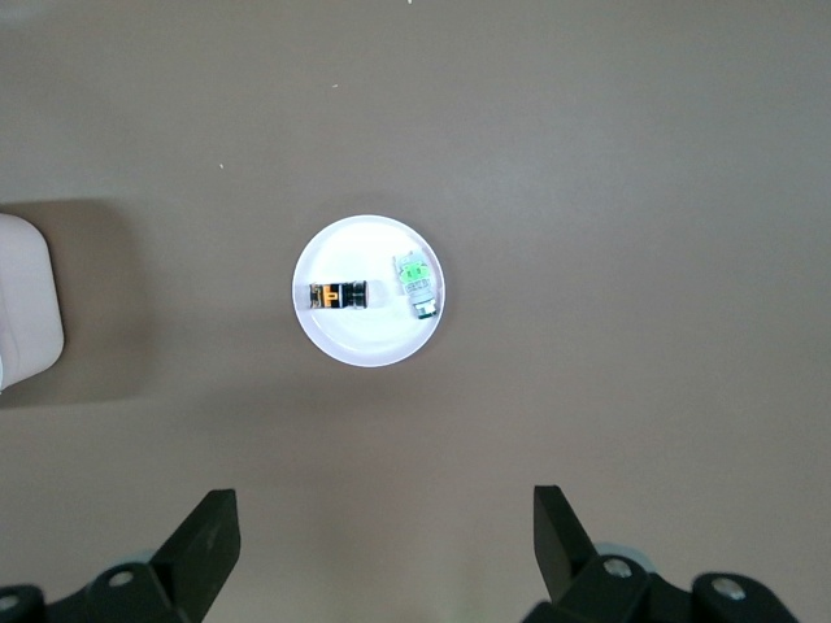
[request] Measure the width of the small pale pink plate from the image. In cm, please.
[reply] 18.6
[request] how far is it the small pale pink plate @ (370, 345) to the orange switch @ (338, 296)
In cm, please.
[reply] 7.9
